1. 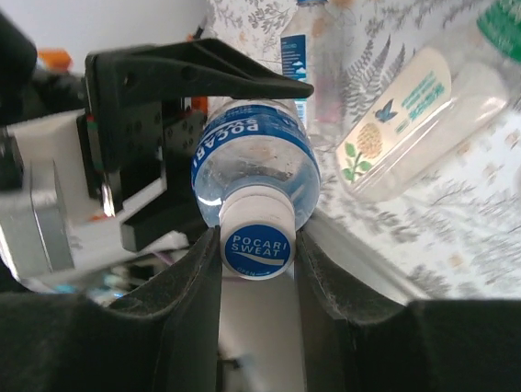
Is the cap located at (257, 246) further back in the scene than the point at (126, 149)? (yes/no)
no

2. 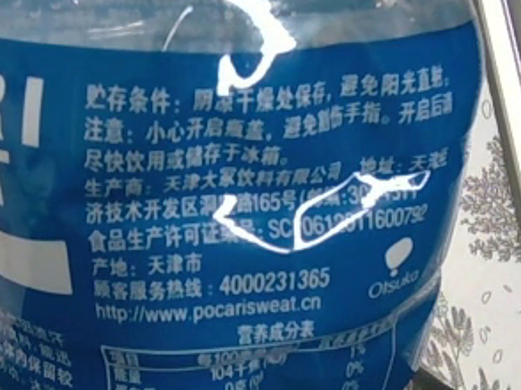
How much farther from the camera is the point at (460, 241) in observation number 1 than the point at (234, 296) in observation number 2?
9.1 inches

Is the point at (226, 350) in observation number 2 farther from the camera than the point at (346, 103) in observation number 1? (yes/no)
no

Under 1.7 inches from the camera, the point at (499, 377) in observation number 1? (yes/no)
yes

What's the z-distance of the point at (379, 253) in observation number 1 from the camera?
14.9 inches

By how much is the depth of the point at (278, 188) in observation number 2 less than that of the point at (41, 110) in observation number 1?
6.2 inches

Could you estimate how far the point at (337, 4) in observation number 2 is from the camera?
2.5 inches

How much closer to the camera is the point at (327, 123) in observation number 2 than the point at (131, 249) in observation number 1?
6.0 inches

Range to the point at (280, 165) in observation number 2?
2.4 inches

